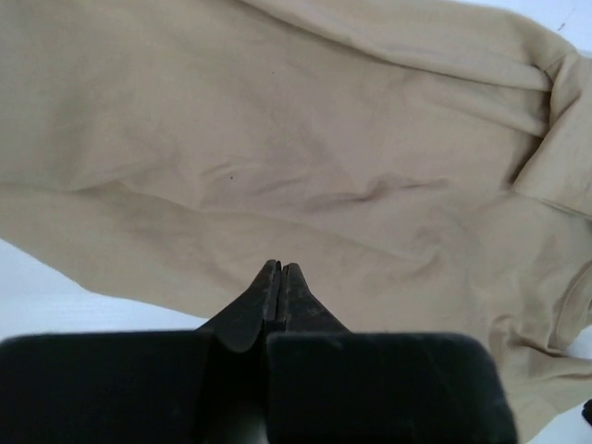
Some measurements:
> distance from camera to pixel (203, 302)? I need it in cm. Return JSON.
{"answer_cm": 24.4}
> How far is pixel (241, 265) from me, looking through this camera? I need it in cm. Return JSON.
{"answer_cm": 24.2}
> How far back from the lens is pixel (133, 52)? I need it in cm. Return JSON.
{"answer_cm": 18.7}
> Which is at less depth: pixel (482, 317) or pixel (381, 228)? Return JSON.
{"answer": "pixel (381, 228)"}
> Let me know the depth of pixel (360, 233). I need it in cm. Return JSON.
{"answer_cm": 25.3}
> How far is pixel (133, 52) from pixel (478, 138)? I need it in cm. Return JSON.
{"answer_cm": 22.9}
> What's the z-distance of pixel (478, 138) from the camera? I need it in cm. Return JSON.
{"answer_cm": 25.9}
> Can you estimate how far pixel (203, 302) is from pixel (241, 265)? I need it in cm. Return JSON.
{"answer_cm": 3.7}
